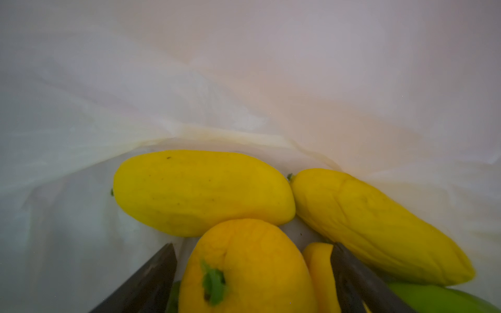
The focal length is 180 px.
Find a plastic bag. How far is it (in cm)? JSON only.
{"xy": [361, 87], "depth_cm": 23.4}
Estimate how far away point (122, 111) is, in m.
0.18
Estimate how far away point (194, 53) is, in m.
0.23
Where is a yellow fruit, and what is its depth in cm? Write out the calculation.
Pixel: (181, 190)
Endpoints: (114, 193), (291, 193)
Apparent span = 291 − 114 = 177 px
True span ≈ 11.8 cm
Distance from the camera = focal length × true span ÷ apparent span = 180 × 11.8 ÷ 177 = 12.0 cm
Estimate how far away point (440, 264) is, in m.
0.10
